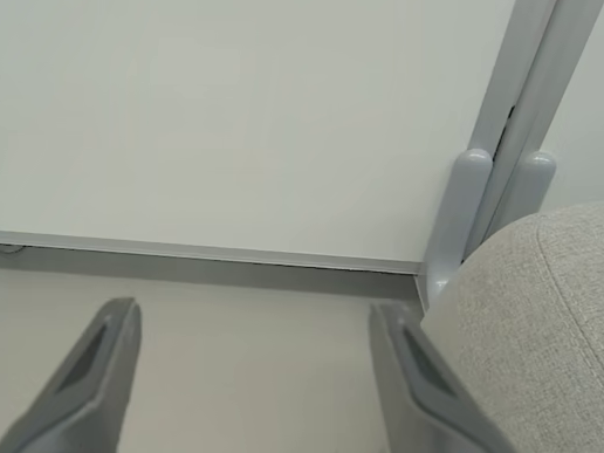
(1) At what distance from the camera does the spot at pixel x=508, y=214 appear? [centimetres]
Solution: Approximately 67.7 cm
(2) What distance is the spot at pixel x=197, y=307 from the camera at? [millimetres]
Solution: Approximately 722 mm
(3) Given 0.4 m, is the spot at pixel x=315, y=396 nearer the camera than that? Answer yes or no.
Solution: No
